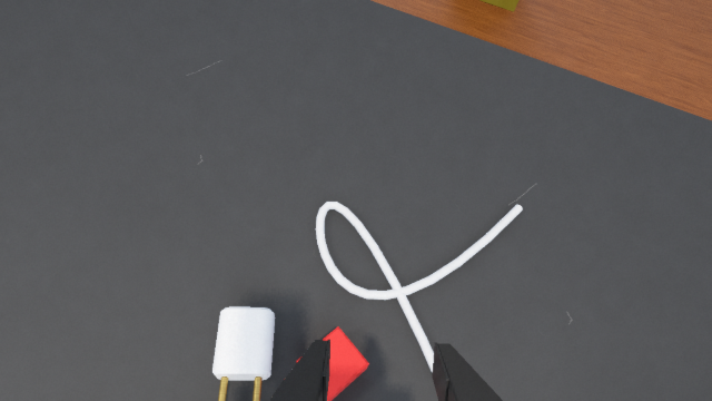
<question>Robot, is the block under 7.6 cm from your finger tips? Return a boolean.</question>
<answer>False</answer>
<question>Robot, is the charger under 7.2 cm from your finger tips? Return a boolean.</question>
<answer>False</answer>
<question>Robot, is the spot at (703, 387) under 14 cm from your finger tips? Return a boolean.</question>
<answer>False</answer>
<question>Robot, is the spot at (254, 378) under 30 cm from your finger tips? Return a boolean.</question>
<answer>True</answer>
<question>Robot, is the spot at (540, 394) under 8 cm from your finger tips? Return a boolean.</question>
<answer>False</answer>
